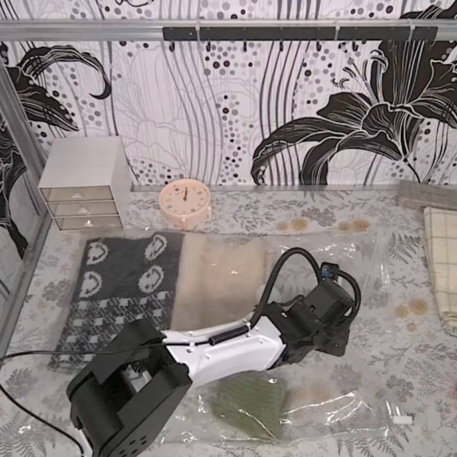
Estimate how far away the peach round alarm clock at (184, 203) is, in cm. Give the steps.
Opposite edges: (159, 203), (210, 203)
True size ~ 12.2 cm
Size in the image = 210 - 159 = 51 px
Focal length ~ 490 px
Depth = focal length * true size / size in the image = 490 * 12.2 / 51 = 117.2 cm
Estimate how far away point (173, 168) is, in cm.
123.1
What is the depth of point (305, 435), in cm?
84.0
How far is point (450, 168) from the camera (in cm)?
123.6
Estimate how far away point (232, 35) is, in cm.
92.6
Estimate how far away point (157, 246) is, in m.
1.047
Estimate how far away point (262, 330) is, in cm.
62.1
